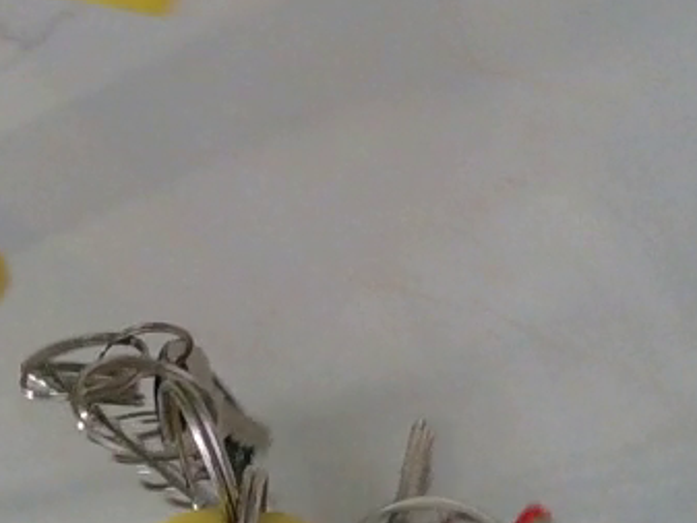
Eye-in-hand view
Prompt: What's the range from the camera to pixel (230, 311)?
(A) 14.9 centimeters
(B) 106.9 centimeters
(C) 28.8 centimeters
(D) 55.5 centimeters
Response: (C)

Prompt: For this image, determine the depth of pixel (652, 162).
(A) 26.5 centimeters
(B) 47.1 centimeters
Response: (A)

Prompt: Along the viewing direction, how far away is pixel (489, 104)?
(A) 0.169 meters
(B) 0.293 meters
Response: (B)

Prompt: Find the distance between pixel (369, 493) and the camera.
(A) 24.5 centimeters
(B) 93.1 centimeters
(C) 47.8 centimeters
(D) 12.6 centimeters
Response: (A)

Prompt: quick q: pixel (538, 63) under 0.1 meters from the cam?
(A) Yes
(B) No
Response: (B)

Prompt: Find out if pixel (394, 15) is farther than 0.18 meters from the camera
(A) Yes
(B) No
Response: (A)

